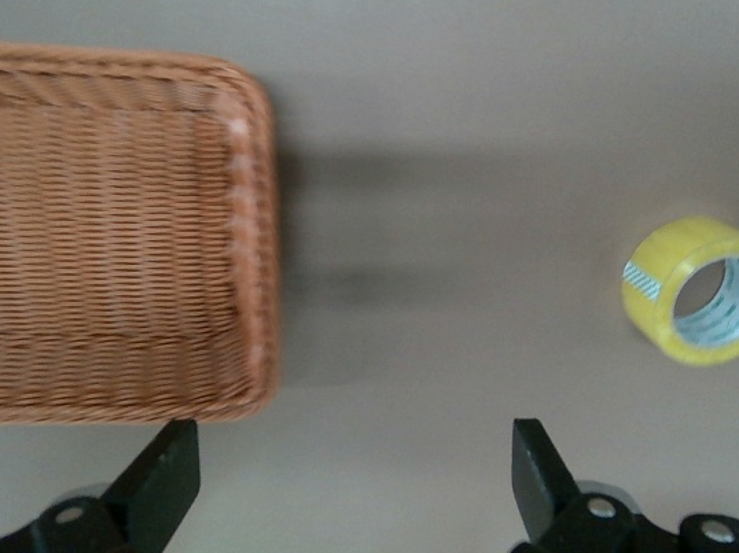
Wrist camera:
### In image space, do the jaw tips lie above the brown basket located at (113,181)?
No.

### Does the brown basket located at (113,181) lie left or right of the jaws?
Left.

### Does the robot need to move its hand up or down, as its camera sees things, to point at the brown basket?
Up.

